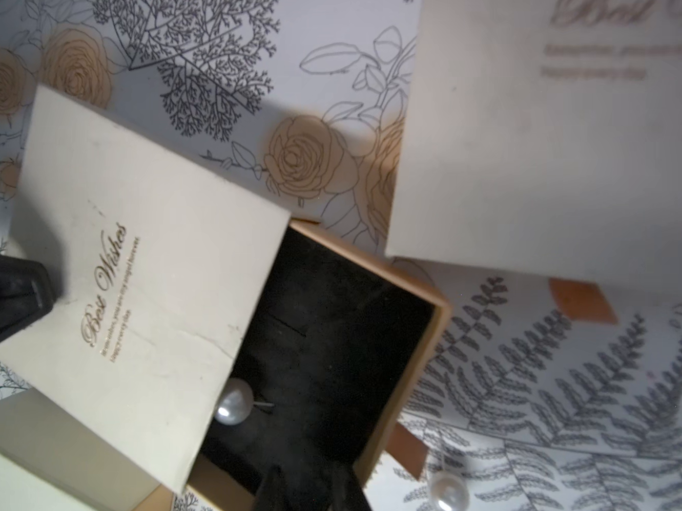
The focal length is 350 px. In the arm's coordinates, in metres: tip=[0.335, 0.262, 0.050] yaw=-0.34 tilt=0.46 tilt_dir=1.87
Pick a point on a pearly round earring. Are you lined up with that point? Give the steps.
Pearly round earring: at (234, 408)
Where the gripper would land: (320, 456)
Offset right in the picture: about -0.026 m
Offset up in the picture: about 0.014 m
Picture right, in the arm's axes = (cos(yaw), sin(yaw)) = (cos(-0.34), sin(-0.34)) = (0.943, -0.333)
Picture up, in the arm's axes = (-sin(yaw), cos(yaw)) = (0.333, 0.943)
Move = offset right * picture right + offset up * picture up = -0.026 * (0.943, -0.333) + 0.014 * (0.333, 0.943) = (-0.020, 0.022) m
Target = tip + move = (0.335, 0.262) + (-0.020, 0.022) = (0.315, 0.284) m
Distance to move = sqrt((-0.020)^2 + 0.022^2) = 0.030 m
Lined up (within 0.02 m)? 0.030 >= 0.02, so no
